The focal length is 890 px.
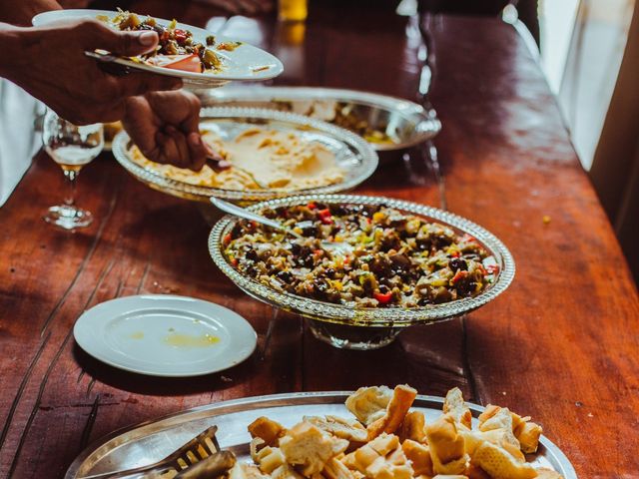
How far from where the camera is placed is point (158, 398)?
1.22m

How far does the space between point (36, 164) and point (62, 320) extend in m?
0.73

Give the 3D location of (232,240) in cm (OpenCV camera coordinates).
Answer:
(-14, 0, 147)

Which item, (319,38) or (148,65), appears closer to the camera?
(148,65)

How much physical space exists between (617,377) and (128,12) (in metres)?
0.97

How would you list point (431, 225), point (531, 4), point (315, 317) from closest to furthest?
point (315, 317) → point (431, 225) → point (531, 4)

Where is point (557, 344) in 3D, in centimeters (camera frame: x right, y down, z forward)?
(39, 17, 147)

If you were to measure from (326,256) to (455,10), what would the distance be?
3.83m

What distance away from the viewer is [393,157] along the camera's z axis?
2.13 meters

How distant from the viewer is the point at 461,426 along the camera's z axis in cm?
104

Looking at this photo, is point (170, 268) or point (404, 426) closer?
point (404, 426)

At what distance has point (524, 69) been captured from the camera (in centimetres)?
324

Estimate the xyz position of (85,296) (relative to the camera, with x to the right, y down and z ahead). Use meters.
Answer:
(-0.39, 0.10, 1.49)

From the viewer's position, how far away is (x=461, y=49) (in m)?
3.43

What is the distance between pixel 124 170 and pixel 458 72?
1.48m

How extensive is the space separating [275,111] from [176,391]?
1.10 metres

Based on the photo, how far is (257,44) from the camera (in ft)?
10.3

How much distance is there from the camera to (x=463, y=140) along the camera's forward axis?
2451 mm

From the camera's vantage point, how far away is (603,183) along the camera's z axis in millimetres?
3693

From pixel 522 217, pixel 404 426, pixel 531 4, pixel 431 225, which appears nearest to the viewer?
pixel 404 426

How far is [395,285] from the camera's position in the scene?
1355 mm

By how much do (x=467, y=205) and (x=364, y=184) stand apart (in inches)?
9.7

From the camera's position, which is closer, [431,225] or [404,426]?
[404,426]
